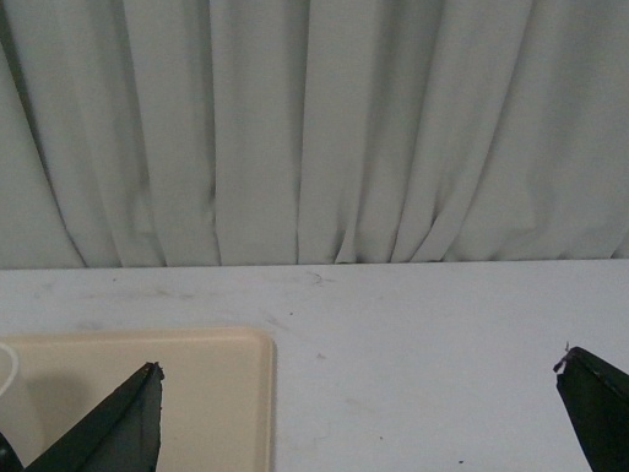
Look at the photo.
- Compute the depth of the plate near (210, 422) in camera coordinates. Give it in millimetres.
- about 412 millimetres
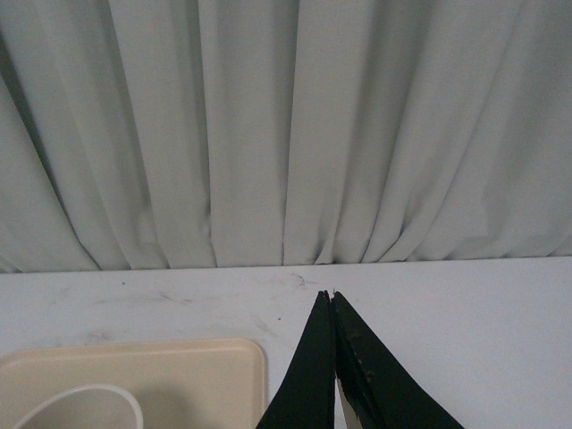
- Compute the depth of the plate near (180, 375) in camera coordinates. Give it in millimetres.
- about 385 millimetres
